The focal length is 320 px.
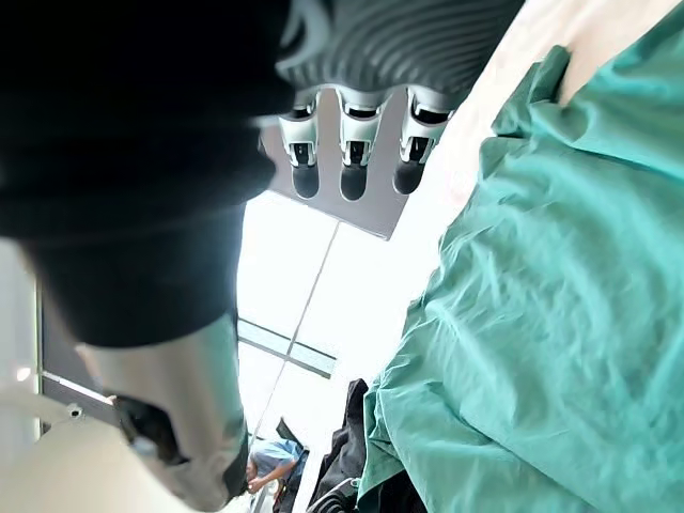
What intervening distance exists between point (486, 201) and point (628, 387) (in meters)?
0.226

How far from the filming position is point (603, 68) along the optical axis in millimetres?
214

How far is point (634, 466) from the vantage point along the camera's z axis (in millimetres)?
133

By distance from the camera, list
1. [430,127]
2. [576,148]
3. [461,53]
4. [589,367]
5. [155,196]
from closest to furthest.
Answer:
[155,196] → [461,53] → [430,127] → [589,367] → [576,148]

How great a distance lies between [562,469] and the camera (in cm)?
15.8

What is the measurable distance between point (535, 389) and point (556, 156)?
6.85 inches

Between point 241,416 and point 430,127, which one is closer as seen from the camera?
point 241,416

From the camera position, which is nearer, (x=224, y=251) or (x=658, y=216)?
(x=224, y=251)

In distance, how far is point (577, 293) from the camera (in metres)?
0.190

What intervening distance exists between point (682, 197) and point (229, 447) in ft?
0.722

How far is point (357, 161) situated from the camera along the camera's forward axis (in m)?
0.165

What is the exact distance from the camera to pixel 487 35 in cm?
6.6

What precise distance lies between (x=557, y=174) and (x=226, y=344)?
0.271m

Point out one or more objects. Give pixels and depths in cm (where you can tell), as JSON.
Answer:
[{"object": "person", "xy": [268, 462]}, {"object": "teal cloth", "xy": [534, 320], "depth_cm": 21.5}]

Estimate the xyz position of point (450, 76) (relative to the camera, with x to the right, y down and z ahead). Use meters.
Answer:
(0.027, -0.044, 0.073)

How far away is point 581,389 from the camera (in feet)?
0.547

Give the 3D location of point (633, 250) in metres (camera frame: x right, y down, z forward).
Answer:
(0.157, -0.010, 0.168)

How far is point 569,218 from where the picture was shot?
0.713ft
